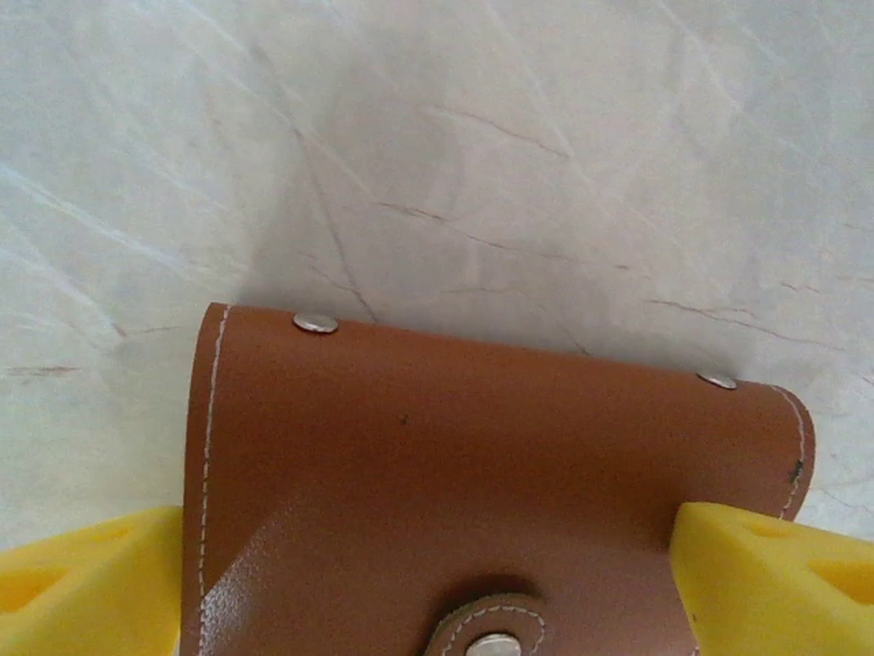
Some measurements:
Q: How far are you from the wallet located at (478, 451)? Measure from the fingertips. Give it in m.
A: Around 0.022 m
